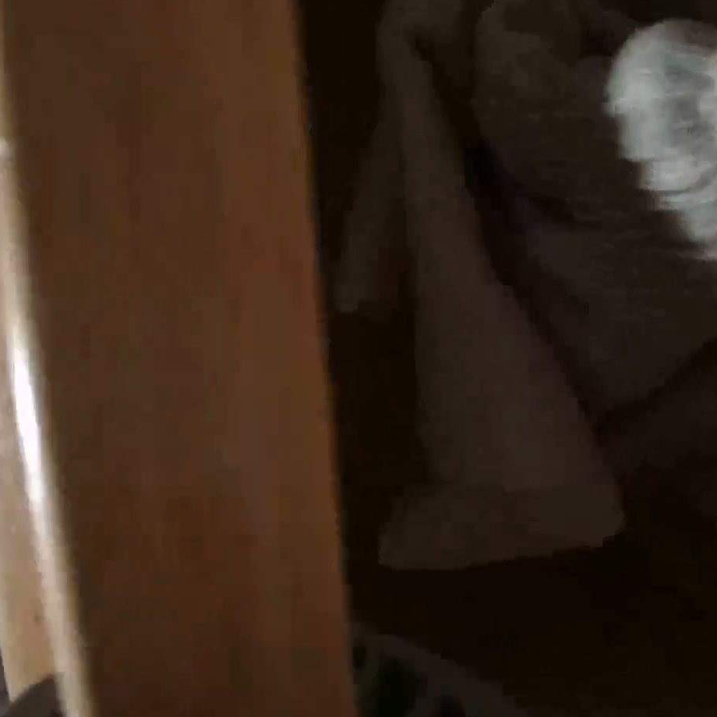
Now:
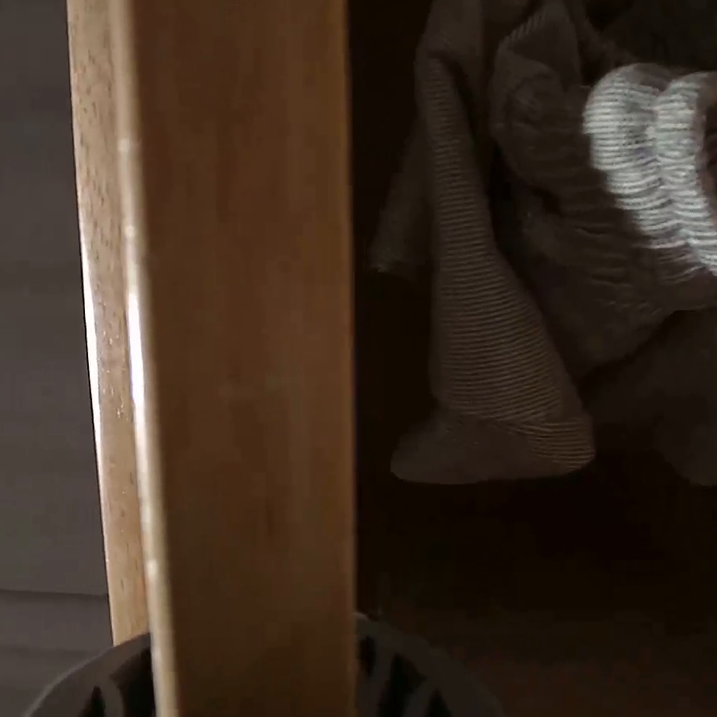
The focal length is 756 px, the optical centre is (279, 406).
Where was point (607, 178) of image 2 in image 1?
[643, 170]
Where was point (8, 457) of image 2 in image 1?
out of view
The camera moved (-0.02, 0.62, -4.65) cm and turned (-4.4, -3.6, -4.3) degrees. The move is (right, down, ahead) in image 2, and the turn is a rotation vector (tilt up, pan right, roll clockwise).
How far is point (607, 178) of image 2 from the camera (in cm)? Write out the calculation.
In image 1: (643, 170)
Lens distortion: too large to triangulate
Depth ≈ 16.3 cm
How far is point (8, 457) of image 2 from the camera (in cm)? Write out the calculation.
In image 1: out of view, so can't triangulate
Depth ≈ 106.6 cm
